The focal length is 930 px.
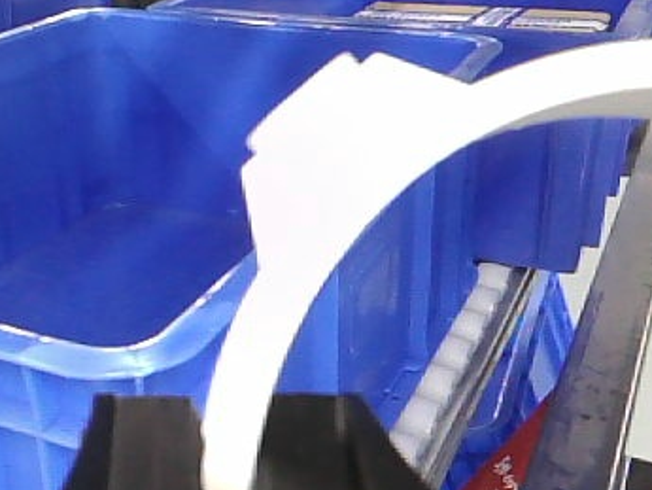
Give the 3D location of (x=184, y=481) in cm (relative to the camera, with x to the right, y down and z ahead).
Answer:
(-1.4, 2.4, 9.4)

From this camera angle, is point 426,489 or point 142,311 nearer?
point 426,489

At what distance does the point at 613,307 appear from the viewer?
1.942 feet

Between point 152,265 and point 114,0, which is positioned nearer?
point 152,265

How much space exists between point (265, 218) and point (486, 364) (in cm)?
50.5

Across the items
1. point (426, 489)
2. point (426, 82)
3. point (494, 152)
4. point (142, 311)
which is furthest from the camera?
point (494, 152)

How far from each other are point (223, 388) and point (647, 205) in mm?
680

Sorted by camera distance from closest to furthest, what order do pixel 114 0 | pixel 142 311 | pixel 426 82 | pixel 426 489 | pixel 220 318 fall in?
pixel 426 489
pixel 426 82
pixel 220 318
pixel 142 311
pixel 114 0

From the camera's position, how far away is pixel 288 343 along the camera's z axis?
0.347 feet

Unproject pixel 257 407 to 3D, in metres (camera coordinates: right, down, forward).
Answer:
(-0.007, 0.017, 0.100)

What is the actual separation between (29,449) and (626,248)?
0.48 metres

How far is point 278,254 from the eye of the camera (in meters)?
0.12

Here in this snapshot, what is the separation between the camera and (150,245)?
68.1 centimetres

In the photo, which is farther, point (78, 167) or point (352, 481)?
point (78, 167)

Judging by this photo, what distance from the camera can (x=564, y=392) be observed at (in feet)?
1.68

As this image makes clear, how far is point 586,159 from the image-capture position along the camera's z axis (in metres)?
0.63

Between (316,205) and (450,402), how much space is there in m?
0.46

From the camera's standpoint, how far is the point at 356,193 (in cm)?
11.2

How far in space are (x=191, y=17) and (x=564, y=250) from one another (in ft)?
1.00

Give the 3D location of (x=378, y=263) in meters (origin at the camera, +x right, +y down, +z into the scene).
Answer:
(0.025, 0.009, 0.457)

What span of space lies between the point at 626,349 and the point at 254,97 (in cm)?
29.4

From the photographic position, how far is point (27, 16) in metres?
0.92

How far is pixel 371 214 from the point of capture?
0.11 m
